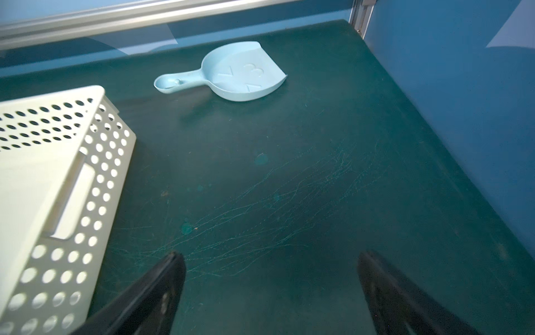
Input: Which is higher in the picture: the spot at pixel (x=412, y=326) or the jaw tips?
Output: the jaw tips
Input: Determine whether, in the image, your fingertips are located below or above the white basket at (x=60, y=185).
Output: below
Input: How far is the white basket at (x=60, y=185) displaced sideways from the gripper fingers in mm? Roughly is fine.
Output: 183 millimetres left
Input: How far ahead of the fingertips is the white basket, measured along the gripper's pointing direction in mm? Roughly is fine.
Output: 74 millimetres
